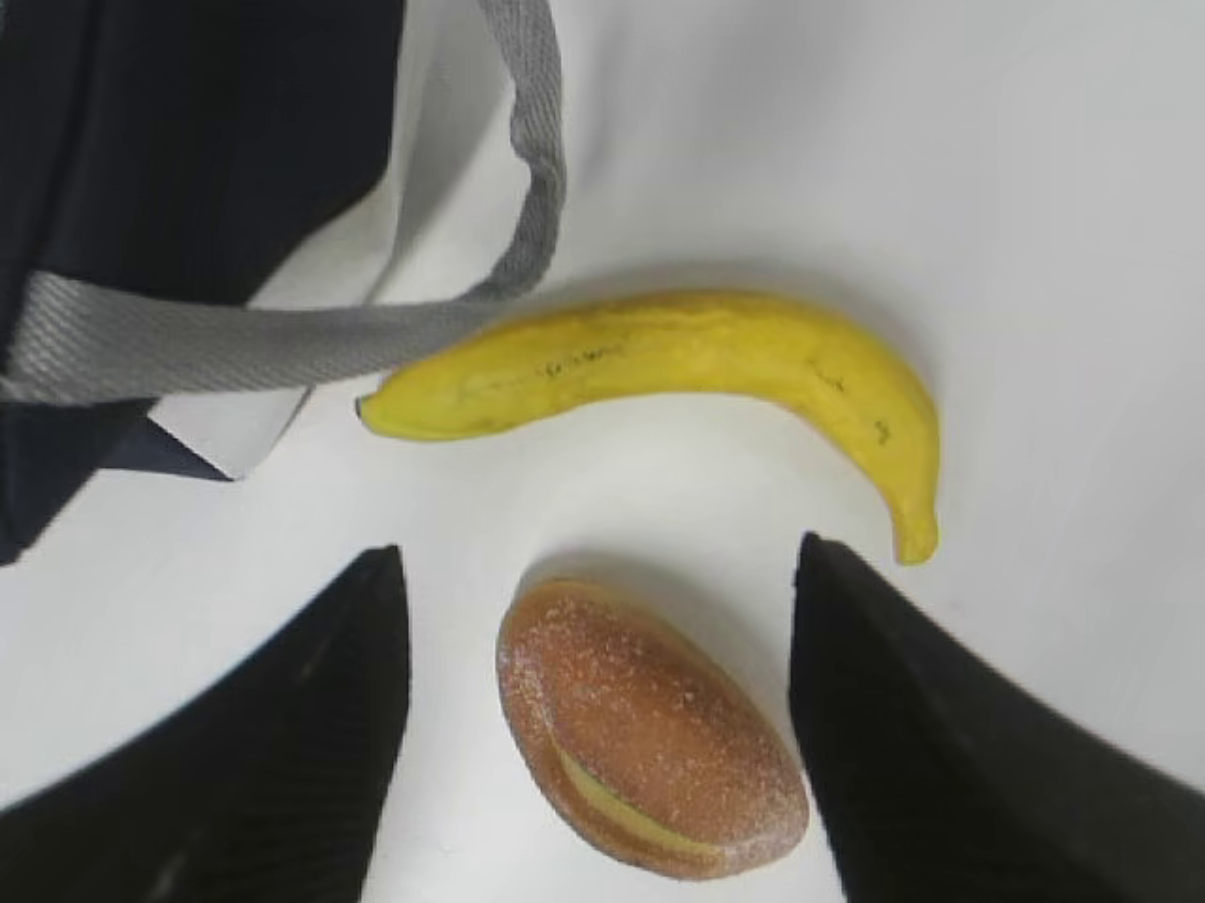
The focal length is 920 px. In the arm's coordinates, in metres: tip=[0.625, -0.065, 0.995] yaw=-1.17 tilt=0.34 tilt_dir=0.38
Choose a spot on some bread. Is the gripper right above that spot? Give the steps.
Bread: at (650, 742)
Where the gripper would land: (581, 439)
Error right in the picture ≈ 0.019 m
Error up in the picture ≈ -0.079 m
Picture right, in the arm's axes = (cos(yaw), sin(yaw)) = (cos(-1.17), sin(-1.17)) = (0.390, -0.921)
Picture up, in the arm's axes = (-sin(yaw), cos(yaw)) = (0.921, 0.390)
Move = error right · picture right + error up · picture up = 0.019 · (0.390, -0.921) + (-0.079) · (0.921, 0.390) = (-0.065, -0.048) m
Target = tip + move = (0.625, -0.065) + (-0.065, -0.048) = (0.560, -0.113) m
Length of the move = √((-0.065)² + (-0.048)²) = 0.081 m
Lined up (within 0.02 m)? 0.081 ≥ 0.02, so no
